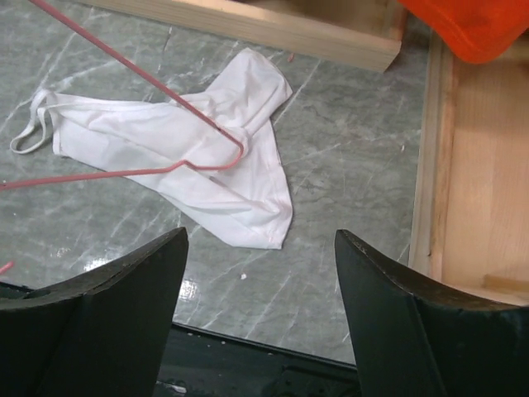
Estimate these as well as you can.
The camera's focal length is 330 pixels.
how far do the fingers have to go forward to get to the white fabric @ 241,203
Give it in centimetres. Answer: 16.6 cm.
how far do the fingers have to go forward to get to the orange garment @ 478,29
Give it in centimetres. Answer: 20.7 cm.
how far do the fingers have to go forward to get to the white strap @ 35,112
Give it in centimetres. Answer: 24.2 cm.
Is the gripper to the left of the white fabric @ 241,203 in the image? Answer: Nope.
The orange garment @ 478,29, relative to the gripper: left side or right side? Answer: Right.
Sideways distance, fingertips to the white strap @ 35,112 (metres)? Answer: Left by 0.280 m.
